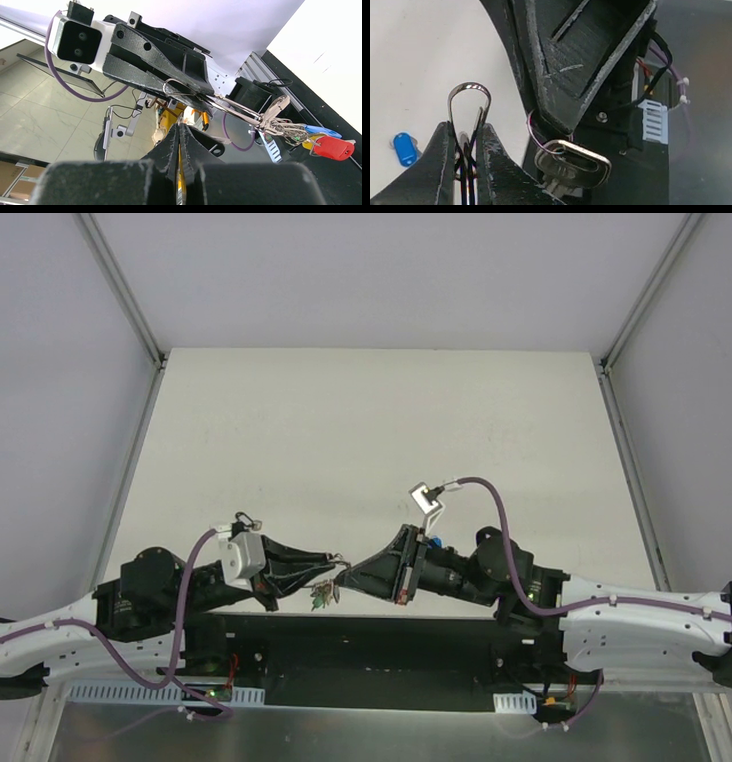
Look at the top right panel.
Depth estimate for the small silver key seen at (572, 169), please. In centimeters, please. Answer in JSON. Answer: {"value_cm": 14.8}
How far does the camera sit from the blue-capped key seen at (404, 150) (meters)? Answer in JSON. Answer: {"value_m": 0.486}
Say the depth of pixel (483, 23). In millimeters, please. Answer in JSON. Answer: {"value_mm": 669}
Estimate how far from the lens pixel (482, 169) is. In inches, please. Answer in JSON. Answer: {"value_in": 3.9}
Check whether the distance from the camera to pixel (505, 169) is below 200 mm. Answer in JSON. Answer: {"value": true}
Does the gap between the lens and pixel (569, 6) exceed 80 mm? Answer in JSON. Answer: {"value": true}
